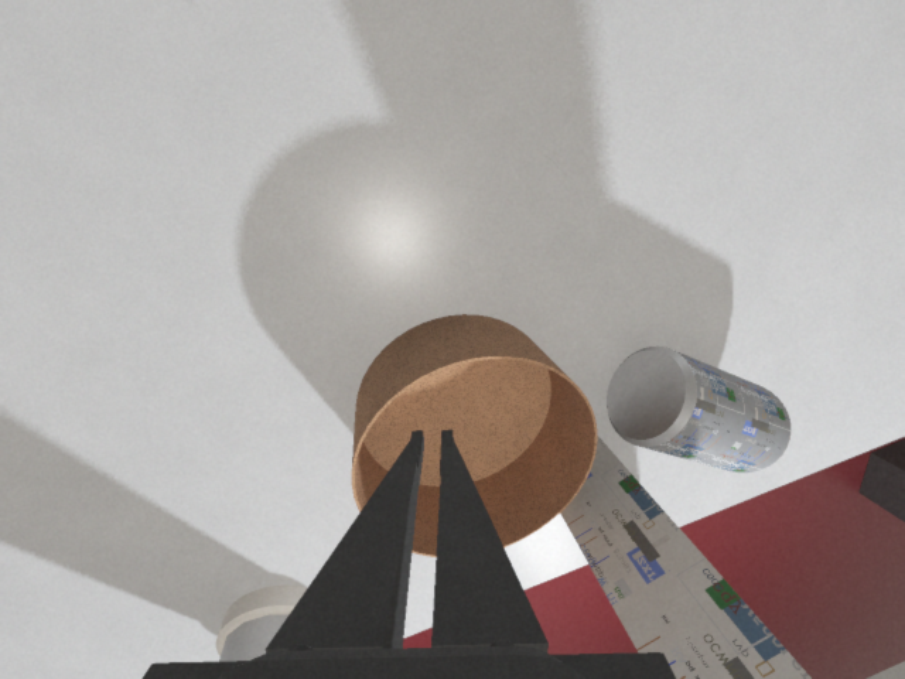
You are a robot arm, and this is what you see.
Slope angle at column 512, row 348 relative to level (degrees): 90
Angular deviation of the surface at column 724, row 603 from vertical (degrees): 0
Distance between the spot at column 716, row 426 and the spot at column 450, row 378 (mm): 179
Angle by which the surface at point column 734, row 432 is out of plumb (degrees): 80
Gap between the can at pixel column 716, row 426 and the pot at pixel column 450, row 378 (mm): 38
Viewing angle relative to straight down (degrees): 26
